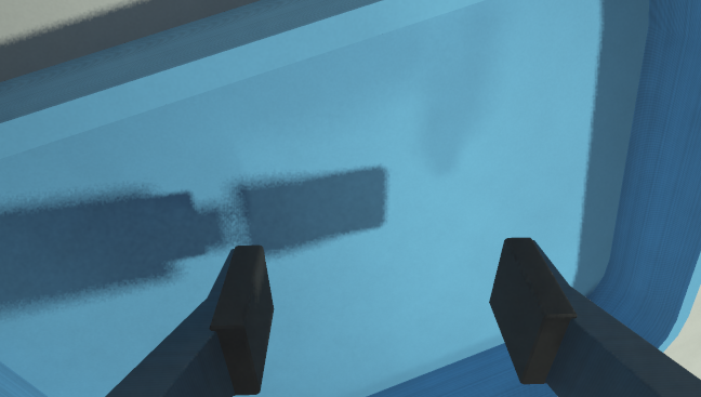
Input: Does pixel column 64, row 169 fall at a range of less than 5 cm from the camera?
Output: Nope
